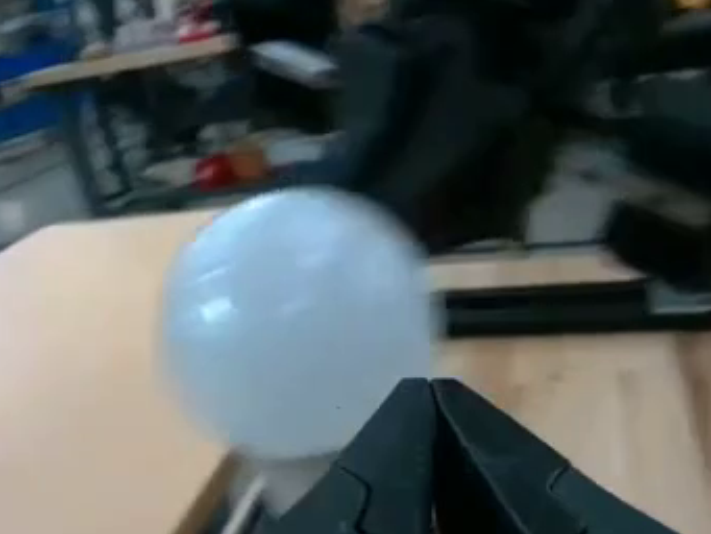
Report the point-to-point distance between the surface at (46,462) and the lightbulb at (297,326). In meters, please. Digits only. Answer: 0.561
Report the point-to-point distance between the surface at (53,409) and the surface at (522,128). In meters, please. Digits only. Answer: 0.636
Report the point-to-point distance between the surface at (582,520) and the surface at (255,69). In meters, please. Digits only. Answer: 0.230
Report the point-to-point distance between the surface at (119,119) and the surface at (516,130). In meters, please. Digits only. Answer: 3.374
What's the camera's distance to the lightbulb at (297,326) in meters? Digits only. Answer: 0.134
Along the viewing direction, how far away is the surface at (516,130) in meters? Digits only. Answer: 0.192
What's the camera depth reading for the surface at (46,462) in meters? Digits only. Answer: 0.601
